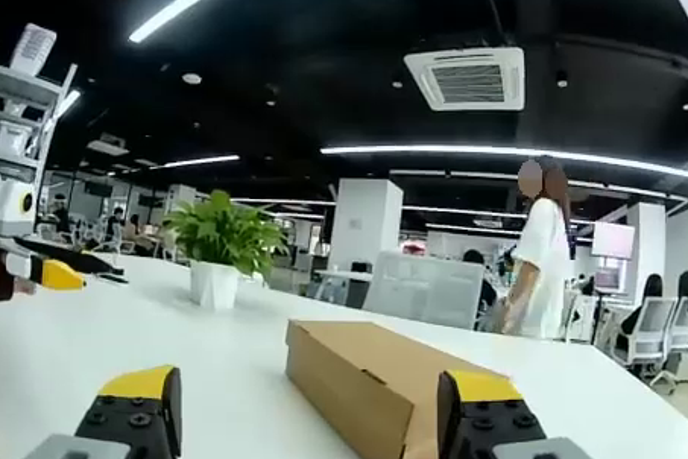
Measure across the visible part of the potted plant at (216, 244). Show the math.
True size ≈ 25.6 cm
Edge pixels: (190, 268), (255, 209)
Size in pixels = √((255 - 190)² + (268 - 209)²) = 88 px
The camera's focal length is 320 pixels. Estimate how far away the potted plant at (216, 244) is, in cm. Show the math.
Depth = focal length × true size / size in pixels = 320 × 25.6 / 88 = 93.1 cm
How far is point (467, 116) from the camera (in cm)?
301.6
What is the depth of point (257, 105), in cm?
368.5
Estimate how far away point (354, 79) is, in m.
2.882
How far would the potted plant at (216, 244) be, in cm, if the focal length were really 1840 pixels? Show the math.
Depth = focal length × true size / size in pixels = 1840 × 25.6 / 88 = 535.3 cm
